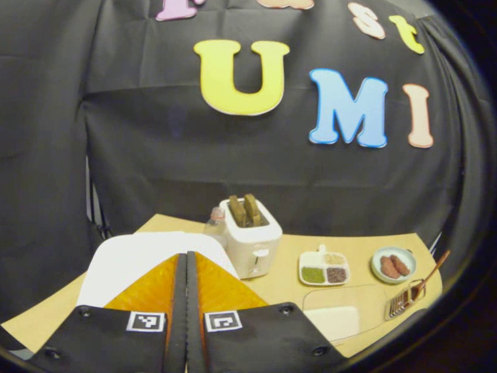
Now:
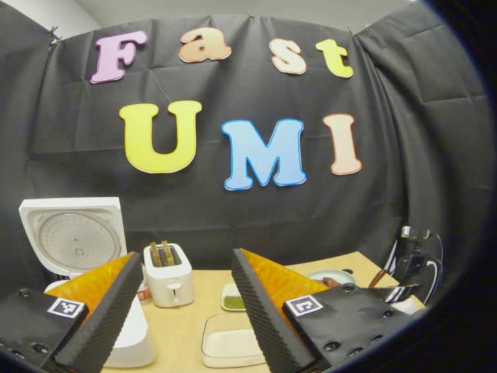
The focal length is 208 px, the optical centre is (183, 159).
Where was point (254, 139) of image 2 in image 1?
[342, 91]
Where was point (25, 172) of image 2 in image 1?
[77, 112]
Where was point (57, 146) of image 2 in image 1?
[117, 86]
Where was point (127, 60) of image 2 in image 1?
[199, 0]
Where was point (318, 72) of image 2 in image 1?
[395, 41]
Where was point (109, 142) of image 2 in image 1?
[181, 79]
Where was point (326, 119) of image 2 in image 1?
[406, 87]
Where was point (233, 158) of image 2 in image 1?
[320, 107]
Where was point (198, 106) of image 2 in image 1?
[285, 48]
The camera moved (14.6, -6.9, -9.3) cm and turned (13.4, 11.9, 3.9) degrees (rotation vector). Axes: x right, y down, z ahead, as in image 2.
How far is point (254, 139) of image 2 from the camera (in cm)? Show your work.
Same point in image 1: (342, 91)
Lens distortion: too large to triangulate
Depth by eye: about 84.3 cm
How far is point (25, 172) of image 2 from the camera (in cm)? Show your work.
Same point in image 1: (77, 112)
Lens distortion: too large to triangulate
Depth by eye: about 79.7 cm
